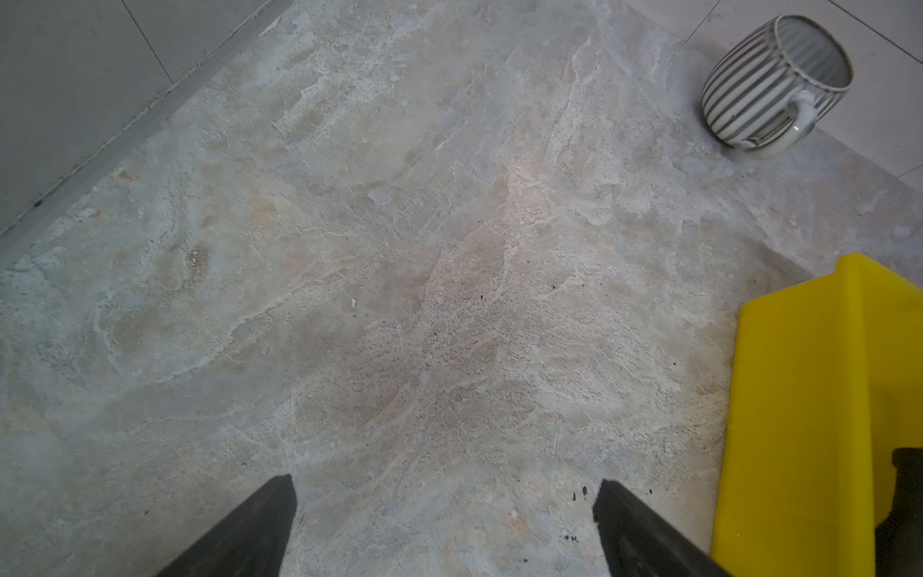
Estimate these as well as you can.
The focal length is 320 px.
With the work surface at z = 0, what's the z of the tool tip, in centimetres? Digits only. 10.0
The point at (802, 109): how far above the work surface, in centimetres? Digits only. 6.3
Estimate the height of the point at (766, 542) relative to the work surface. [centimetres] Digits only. 3.4
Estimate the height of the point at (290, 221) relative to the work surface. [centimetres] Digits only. 0.0
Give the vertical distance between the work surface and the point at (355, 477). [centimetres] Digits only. 0.0
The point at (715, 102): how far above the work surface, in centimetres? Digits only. 2.4
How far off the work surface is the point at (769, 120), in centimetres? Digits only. 4.5
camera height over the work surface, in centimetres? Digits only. 20.3
